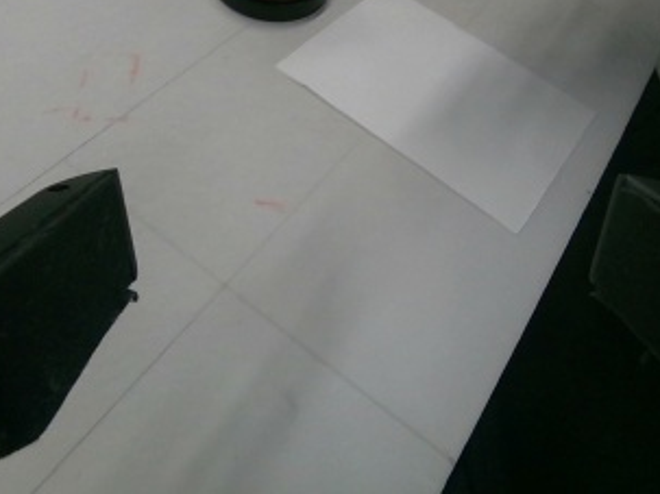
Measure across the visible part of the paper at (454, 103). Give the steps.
Actual span ≈ 14.6 cm
Opposite edges: (337, 21), (556, 174)
Span in pixels = sqrt((556 - 337)^2 + (174 - 21)^2) = 267 px
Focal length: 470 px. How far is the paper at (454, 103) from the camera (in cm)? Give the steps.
Depth = focal length * actual span / span in pixels = 470 * 14.6 / 267 = 25.7 cm
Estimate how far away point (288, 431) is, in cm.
16.5
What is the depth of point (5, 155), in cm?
19.9
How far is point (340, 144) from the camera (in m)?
0.23
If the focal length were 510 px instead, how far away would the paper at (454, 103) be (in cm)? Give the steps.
Depth = focal length * actual span / span in pixels = 510 * 14.6 / 267 = 27.9 cm
